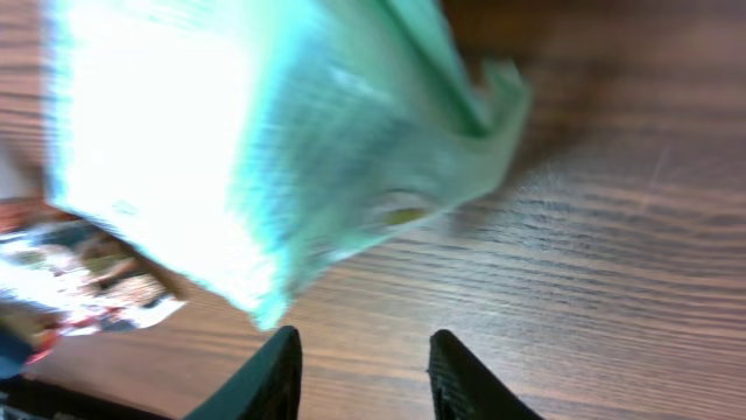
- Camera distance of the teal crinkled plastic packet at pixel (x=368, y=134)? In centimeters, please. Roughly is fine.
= 7
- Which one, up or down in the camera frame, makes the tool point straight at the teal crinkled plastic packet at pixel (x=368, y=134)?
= up
